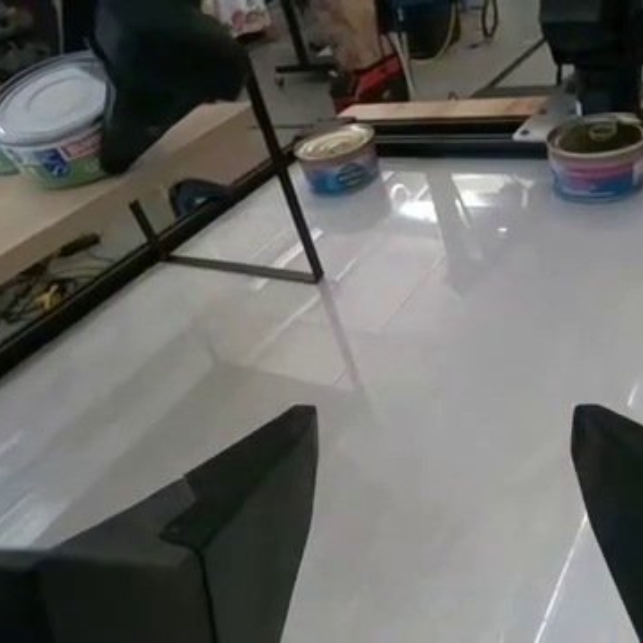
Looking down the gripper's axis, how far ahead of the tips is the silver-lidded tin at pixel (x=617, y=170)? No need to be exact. 378 mm more.
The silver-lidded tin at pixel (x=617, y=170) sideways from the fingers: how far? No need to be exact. My estimate is 165 mm right.
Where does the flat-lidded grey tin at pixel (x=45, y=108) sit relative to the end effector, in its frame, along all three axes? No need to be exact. 205 mm left, 61 mm up and 244 mm forward.
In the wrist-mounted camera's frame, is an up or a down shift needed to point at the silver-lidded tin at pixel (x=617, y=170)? The answer is up.
